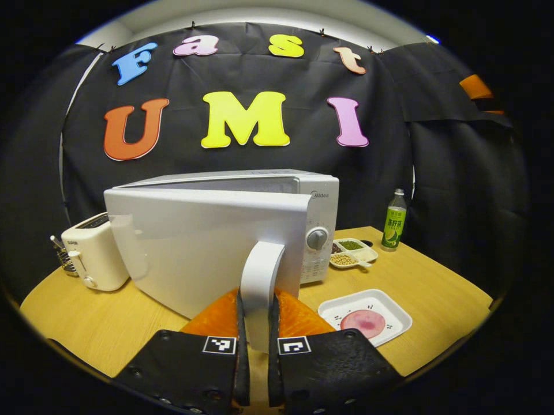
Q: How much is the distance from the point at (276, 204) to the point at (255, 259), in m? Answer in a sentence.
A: The point at (255, 259) lies at a distance from the point at (276, 204) of about 0.04 metres.
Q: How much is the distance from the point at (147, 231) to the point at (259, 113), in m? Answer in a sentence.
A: The point at (259, 113) lies at a distance from the point at (147, 231) of about 0.68 metres.
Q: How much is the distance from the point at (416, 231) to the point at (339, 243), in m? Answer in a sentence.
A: The point at (339, 243) lies at a distance from the point at (416, 231) of about 0.56 metres.
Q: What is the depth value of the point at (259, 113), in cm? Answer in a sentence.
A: The estimated depth of the point at (259, 113) from the camera is 66 centimetres.
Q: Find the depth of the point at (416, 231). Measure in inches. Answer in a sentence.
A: The point at (416, 231) lies at roughly 29 inches from the camera.
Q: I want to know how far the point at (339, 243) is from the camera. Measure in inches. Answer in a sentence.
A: Along the camera's viewing axis, the point at (339, 243) is 22 inches out.
